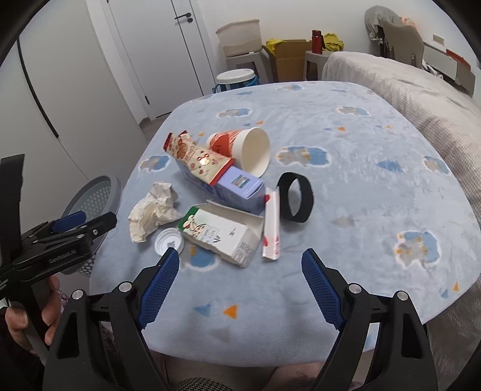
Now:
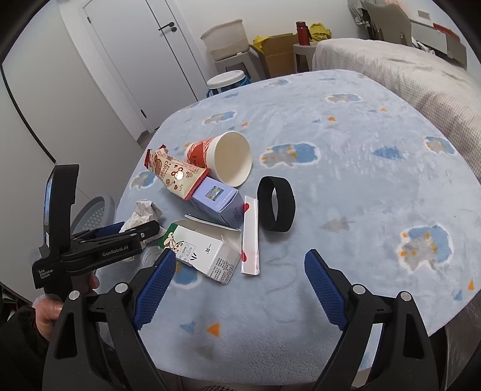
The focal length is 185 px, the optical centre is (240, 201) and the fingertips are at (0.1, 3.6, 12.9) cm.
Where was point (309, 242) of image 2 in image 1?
[321, 234]
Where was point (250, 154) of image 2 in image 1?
[269, 151]
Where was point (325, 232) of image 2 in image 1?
[334, 226]
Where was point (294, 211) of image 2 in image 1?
[312, 205]
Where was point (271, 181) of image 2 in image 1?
[293, 177]
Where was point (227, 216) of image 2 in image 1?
[252, 204]
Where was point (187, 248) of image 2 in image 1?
[209, 231]
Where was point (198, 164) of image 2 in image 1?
[222, 153]
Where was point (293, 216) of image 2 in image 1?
[311, 209]
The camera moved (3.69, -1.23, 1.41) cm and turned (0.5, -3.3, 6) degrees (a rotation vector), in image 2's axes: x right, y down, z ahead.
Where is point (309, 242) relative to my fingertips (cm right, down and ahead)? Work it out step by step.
Match in image 1: (321, 234)
Lens distortion: too large to triangulate
Depth by eye ≈ 17.1 cm
Right of the camera ≈ 6.8 cm
Down from the camera ≈ 4.1 cm
From the fingertips = (right, down, depth) - fingertips = (6.8, 4.1, 17.1) - (0.1, 3.6, 12.9) = (6.7, 0.5, 4.2) cm
Between the fingers? no
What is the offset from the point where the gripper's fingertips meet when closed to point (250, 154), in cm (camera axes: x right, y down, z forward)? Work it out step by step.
Match in image 1: (269, 151)
Lens distortion: small
Without the rotation = (269, 151) rotated by (-0.5, 3.3, -6) degrees = (275, 149)
Shift in x = 275 - 250 = 25 px
Pixels from centre = 275 - 240 = 35 px
Depth = (focal length × move right - pixels from centre × move ahead) / shift = (185 × 3.69 - 35 × 1.41) / 25 = (682.65 - 49.35) / 25 = 633.3 / 25 = 25.3 cm
Right of the camera = (x - centre x) × depth / focal length = (250 - 240) × 25.3 / 185 = 1.4 cm
Down from the camera = (y - centre y) × depth / focal length = (154 - 201) × 25.3 / 185 = -6.4 cm
From the fingertips = (right, down, depth) - fingertips = (1.4, -6.4, 25.3) - (0.1, 3.6, 12.9) = (1.3, -10.0, 12.4) cm
Between the fingers? no
